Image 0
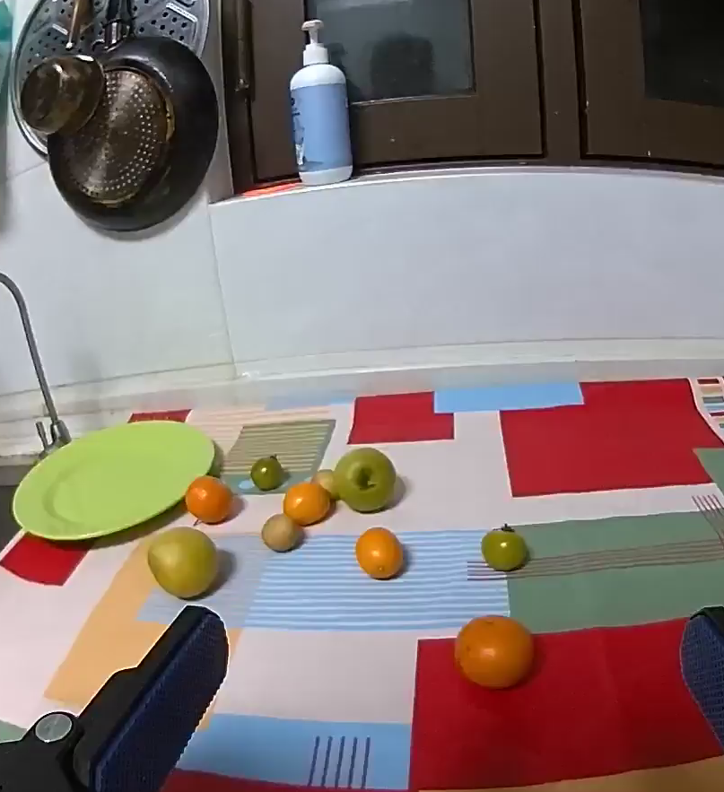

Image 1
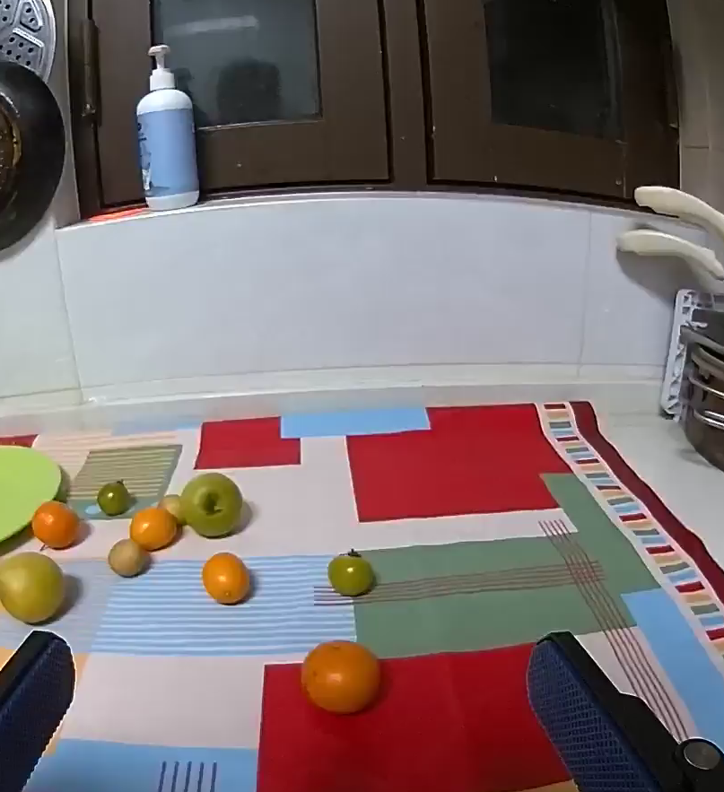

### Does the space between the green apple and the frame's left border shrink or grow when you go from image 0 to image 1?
shrink

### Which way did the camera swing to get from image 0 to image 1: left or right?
right

